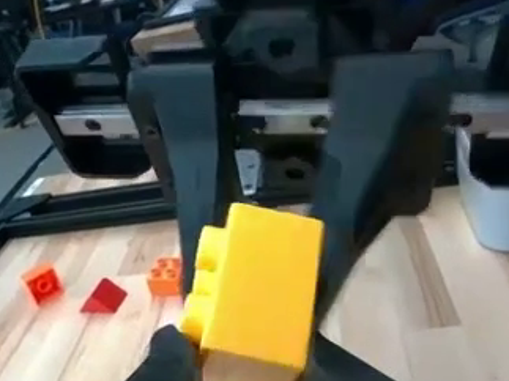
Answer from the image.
1. For the fingers to point straight at the small yellow block seen at x=249, y=299, how much horizontal and vertical travel is needed? Use millimeters.
Slide 0 mm right and 17 mm up.
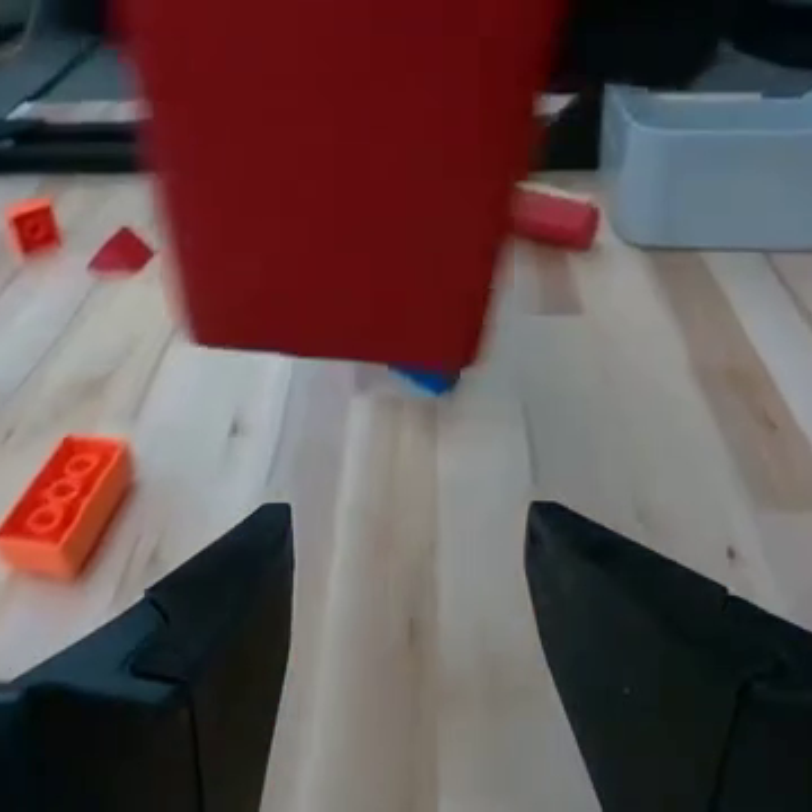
2. For the fingers to point straight at the orange block seen at x=46, y=540, how much horizontal and vertical travel is needed? Use millimeters.
Slide 131 mm left and 95 mm down.
